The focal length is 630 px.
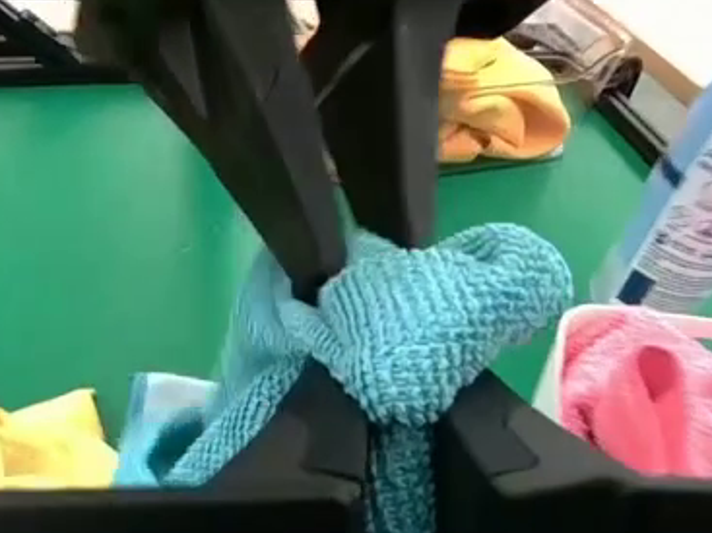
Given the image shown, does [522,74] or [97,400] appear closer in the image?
[97,400]

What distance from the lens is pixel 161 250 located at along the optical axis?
42.9 cm

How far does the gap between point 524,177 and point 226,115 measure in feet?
1.509

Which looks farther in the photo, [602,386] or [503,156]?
[503,156]

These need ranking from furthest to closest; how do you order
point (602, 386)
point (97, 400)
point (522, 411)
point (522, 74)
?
point (522, 74)
point (97, 400)
point (602, 386)
point (522, 411)

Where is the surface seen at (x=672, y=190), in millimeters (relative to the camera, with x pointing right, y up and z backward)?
(163, 39, -334)

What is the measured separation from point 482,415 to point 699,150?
0.970 ft

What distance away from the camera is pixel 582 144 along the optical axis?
0.597 m

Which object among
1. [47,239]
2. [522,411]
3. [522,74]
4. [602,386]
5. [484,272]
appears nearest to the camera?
[522,411]

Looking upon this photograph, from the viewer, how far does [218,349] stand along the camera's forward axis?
14.83 inches

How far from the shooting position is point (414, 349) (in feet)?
0.273

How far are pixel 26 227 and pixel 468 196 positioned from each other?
33.6 cm

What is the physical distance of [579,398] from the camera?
0.292 m

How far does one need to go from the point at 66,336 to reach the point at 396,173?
0.303m

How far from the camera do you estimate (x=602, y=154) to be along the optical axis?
23.22 inches

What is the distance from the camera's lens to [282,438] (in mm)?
66

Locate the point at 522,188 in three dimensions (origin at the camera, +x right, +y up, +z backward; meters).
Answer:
(0.138, 0.065, -0.534)

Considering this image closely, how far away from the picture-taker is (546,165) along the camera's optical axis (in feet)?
1.848

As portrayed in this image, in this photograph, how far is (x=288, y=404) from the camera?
7.4 centimetres

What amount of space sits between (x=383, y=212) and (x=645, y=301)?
28.7cm

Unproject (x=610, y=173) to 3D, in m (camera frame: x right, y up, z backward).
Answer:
(0.223, 0.082, -0.567)

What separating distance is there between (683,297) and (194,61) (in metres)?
0.322
